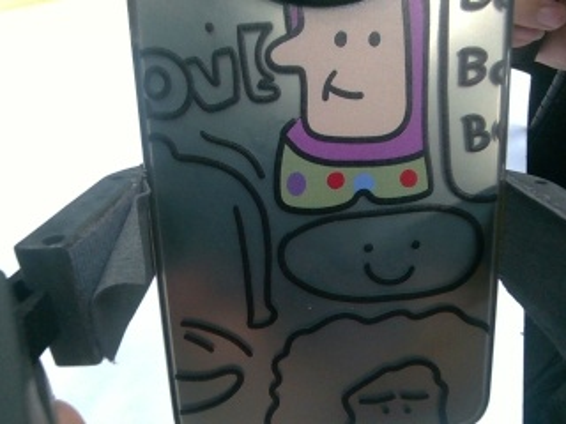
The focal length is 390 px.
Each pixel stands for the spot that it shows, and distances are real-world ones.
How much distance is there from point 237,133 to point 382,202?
0.106 ft

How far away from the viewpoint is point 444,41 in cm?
7.3

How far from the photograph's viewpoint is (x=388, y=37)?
0.072 m

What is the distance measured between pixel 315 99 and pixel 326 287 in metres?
0.038

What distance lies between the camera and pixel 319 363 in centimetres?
8.4

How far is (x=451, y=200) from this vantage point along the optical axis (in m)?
0.079

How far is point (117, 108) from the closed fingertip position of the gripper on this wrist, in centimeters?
25.4

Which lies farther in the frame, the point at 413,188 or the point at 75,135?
the point at 75,135

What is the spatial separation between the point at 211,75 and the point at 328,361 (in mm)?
64

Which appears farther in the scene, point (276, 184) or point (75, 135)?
point (75, 135)

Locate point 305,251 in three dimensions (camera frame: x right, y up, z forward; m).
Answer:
(0.005, -0.008, 0.079)

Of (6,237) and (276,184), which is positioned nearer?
(276,184)

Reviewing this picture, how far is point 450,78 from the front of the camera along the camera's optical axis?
7.4 centimetres

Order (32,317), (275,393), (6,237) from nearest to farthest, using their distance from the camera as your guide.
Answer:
(32,317), (275,393), (6,237)

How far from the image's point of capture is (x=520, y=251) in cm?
7.8

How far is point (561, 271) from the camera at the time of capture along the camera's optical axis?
0.225 ft

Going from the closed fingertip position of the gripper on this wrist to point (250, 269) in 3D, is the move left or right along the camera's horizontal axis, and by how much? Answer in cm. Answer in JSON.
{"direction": "left", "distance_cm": 1.8}

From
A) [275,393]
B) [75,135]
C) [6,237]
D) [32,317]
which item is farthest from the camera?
[75,135]

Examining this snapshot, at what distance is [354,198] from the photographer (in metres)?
0.077

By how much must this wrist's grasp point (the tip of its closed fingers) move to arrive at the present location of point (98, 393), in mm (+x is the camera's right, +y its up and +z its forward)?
(-87, -79, 54)

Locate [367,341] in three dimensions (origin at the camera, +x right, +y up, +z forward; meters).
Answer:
(0.019, -0.029, 0.084)

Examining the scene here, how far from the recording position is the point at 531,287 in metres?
0.077

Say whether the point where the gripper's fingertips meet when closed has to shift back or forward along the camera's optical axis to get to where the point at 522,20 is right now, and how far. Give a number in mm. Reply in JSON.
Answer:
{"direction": "forward", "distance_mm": 114}

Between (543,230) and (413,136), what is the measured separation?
3.1 centimetres

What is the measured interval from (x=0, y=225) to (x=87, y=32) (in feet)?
0.857

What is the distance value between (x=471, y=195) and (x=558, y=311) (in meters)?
0.028

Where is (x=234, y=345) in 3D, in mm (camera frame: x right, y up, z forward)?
(-10, -29, 83)
